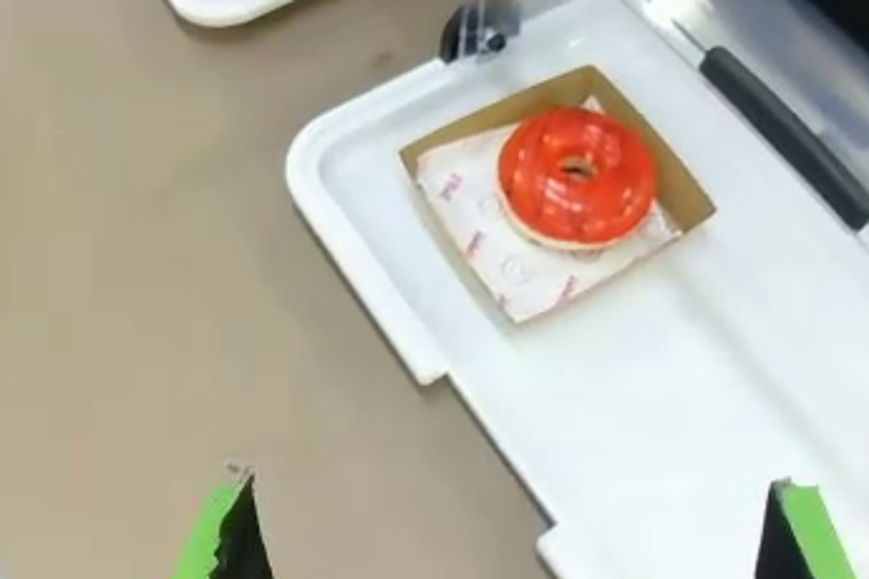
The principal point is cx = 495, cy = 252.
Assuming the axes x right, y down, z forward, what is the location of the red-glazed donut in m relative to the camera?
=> (0.046, -0.049, 0.524)
